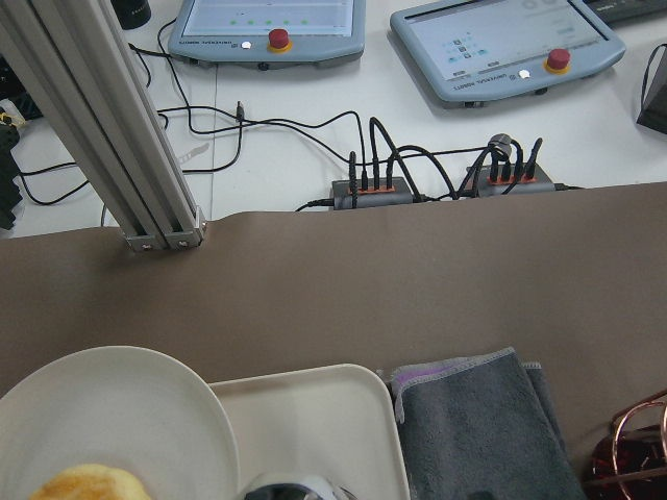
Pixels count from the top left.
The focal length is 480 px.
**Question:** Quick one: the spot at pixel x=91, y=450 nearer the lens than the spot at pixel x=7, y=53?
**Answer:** No

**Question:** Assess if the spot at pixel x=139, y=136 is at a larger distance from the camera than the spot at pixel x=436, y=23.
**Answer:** No

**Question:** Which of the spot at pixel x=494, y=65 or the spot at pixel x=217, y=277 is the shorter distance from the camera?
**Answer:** The spot at pixel x=217, y=277

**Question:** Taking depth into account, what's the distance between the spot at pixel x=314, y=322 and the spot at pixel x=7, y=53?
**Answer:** 0.28 m

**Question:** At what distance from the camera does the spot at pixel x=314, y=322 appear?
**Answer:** 0.42 m

